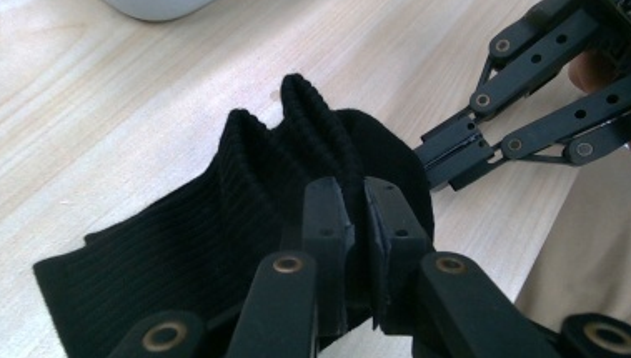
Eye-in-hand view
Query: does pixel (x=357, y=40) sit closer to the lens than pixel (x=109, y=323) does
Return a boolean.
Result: False
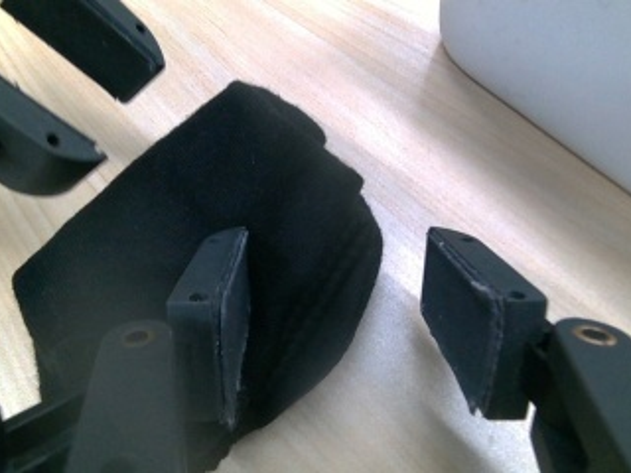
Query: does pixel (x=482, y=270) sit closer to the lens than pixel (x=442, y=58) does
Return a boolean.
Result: True
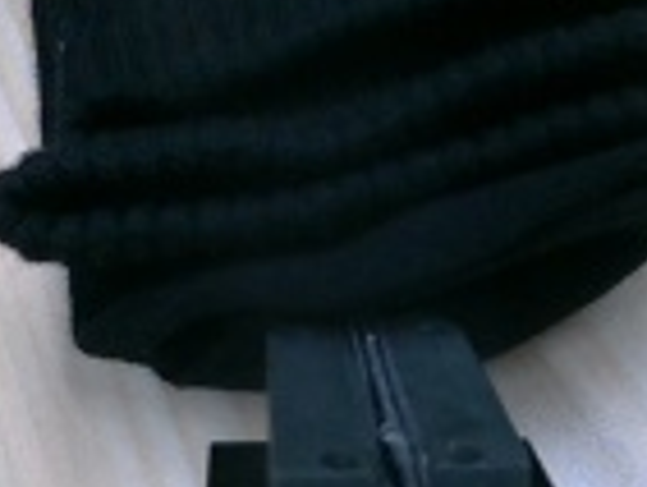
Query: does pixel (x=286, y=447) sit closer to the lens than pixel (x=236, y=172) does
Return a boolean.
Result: True
